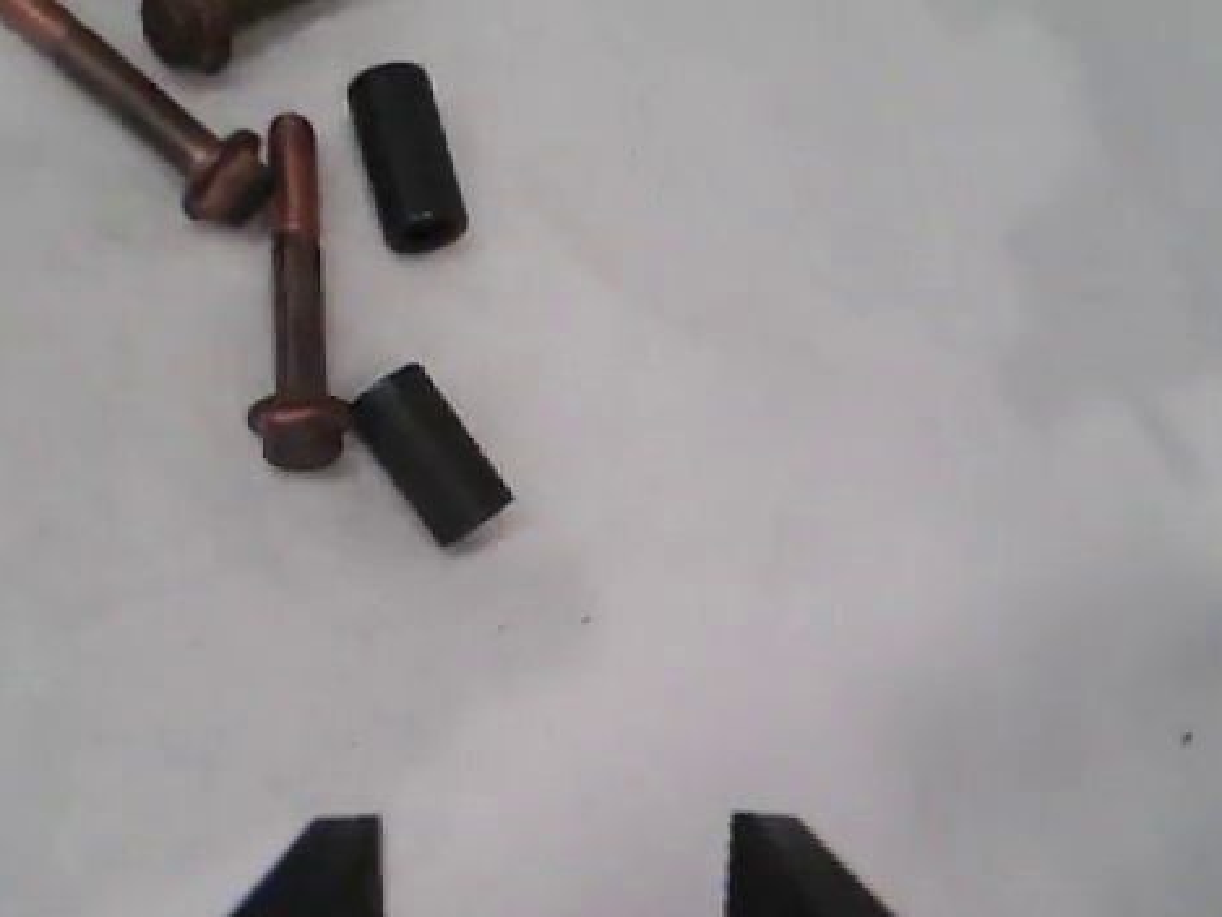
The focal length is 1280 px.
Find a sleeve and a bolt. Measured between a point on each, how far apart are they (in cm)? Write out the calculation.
Sleeve: at (431, 454), depth ~ 25.7 cm
Bolt: at (298, 287), depth ~ 26.2 cm
Offset across the image ~ 4.4 cm
Depth offset = 26.2 - 25.7 = 0.5 cm
Distance = sqrt(offset across the image**2 + depth offset**2) = sqrt(4.4**2 + 0.5**2) = 4.4 cm
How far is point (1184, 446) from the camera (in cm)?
34.5
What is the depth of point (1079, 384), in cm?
33.9
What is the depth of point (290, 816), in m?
0.25
